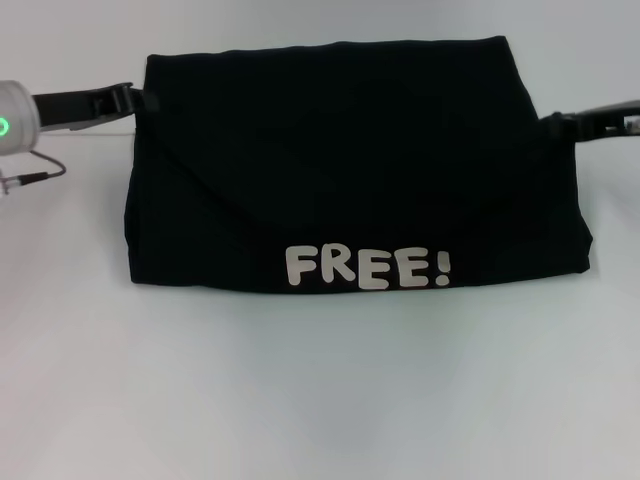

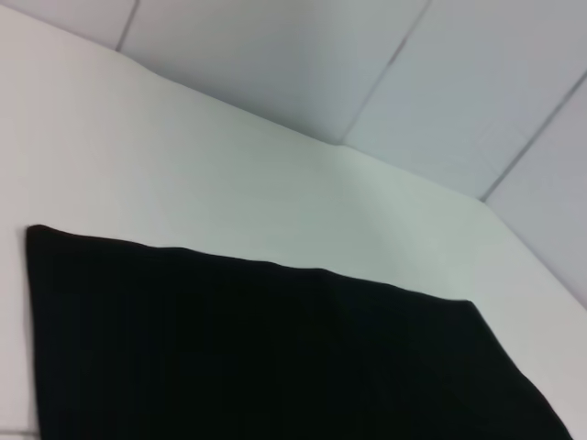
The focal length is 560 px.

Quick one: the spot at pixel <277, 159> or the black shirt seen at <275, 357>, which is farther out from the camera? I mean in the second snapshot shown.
the spot at pixel <277, 159>
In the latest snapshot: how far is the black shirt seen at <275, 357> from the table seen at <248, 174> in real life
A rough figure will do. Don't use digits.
twelve inches
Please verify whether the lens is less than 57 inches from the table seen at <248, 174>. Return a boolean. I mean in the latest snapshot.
true
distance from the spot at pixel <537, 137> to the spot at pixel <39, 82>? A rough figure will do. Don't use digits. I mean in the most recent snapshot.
thirty-four inches
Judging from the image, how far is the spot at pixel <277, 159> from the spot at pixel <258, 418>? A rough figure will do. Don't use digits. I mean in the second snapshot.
eighteen inches
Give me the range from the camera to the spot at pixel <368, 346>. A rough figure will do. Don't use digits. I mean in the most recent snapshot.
twenty inches
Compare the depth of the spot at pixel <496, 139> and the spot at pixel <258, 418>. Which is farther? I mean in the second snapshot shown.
the spot at pixel <496, 139>
